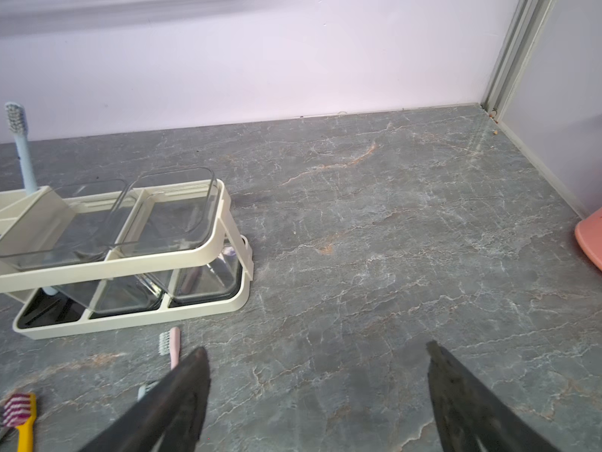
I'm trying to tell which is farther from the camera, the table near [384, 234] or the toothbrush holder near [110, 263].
table
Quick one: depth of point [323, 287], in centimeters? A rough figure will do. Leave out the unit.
27
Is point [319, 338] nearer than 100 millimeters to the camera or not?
No.
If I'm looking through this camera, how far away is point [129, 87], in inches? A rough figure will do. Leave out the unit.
20
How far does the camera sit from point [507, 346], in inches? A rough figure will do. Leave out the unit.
8
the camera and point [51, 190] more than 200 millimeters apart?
Yes.
